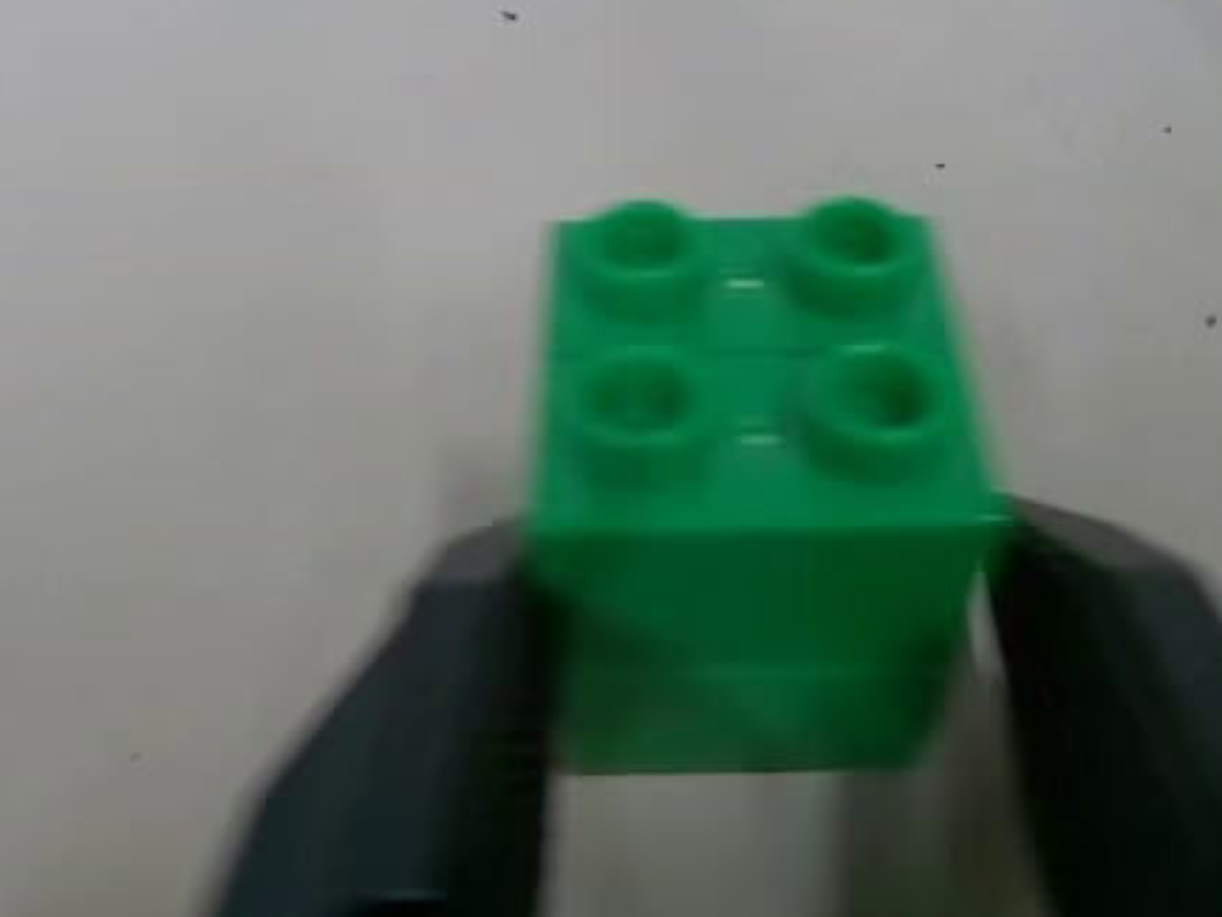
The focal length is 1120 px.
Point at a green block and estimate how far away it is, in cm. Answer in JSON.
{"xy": [759, 468], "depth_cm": 8.1}
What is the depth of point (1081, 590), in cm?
7.9
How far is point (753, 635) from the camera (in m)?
0.087
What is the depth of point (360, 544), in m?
0.112
